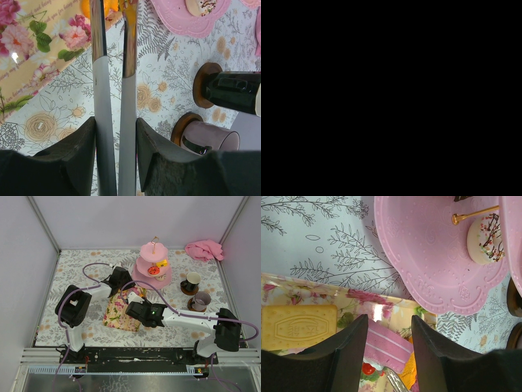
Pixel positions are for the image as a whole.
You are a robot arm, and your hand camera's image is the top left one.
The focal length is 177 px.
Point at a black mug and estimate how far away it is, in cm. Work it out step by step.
Position in the image: (236, 92)
Edges: (238, 111), (239, 72)
Size in pixels = sqrt((239 - 238)^2 + (111 - 72)^2) = 39 px
Physical size ≈ 7.5 cm
Depth = focal length * physical size / size in pixels = 177 * 7.5 / 39 = 34.0 cm
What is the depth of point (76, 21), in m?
0.227
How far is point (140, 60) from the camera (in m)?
0.301
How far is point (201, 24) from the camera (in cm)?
34.9
